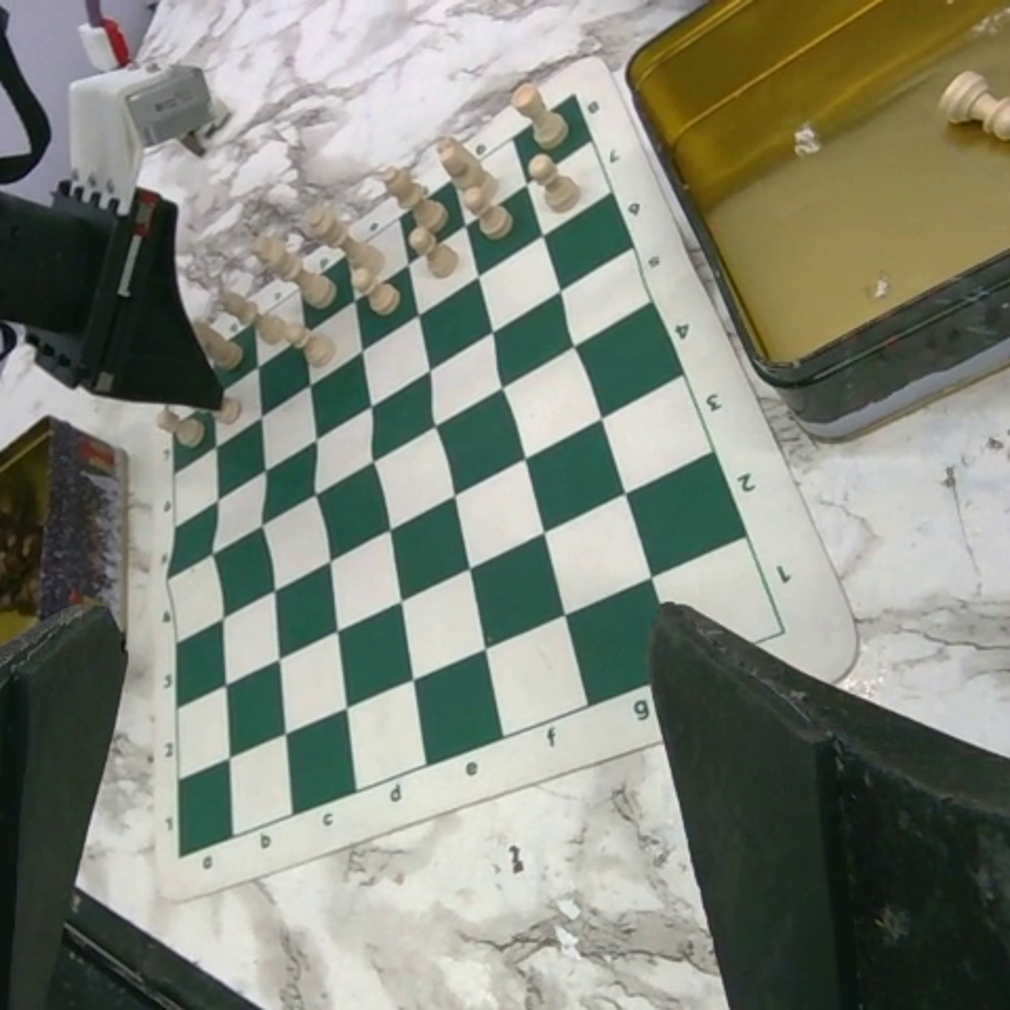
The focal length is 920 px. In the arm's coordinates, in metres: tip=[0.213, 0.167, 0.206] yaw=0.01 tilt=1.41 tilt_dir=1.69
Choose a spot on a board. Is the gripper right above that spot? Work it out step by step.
Board: at (449, 510)
Going straight down, the gripper lands at: (765, 807)
Gap right in the image: about -0.112 m
Gap up in the image: about 0.141 m
Image right, in the arm's axes = (cos(yaw), sin(yaw)) = (cos(0.01), sin(0.01)) = (1.000, 0.010)
Image up, in the arm's axes = (-sin(yaw), cos(yaw)) = (-0.010, 1.000)
Move = gap right * image right + gap up * image up = -0.112 * (1.000, 0.010) + 0.141 * (-0.010, 1.000) = (-0.113, 0.140) m
New position = tip + move = (0.213, 0.167) + (-0.113, 0.140) = (0.100, 0.307) m
Length of the move = sqrt((-0.113)^2 + 0.140^2) = 0.180 m
Lined up (within 0.02 m)? 0.180 >= 0.02, so no
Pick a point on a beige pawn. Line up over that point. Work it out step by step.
Beige pawn: at (968, 104)
Going straight down, the gripper lands at: (765, 807)
Gap right in the image: about 0.121 m
Gap up in the image: about 0.219 m
Image right, in the arm's axes = (cos(yaw), sin(yaw)) = (cos(0.01), sin(0.01)) = (1.000, 0.010)
Image up, in the arm's axes = (-sin(yaw), cos(yaw)) = (-0.010, 1.000)
Move = gap right * image right + gap up * image up = 0.121 * (1.000, 0.010) + 0.219 * (-0.010, 1.000) = (0.119, 0.220) m
New position = tip + move = (0.213, 0.167) + (0.119, 0.220) = (0.332, 0.387) m
Length of the move = sqrt(0.119^2 + 0.220^2) = 0.250 m
Already lined up (within 0.02 m)? 0.250 >= 0.02, so no
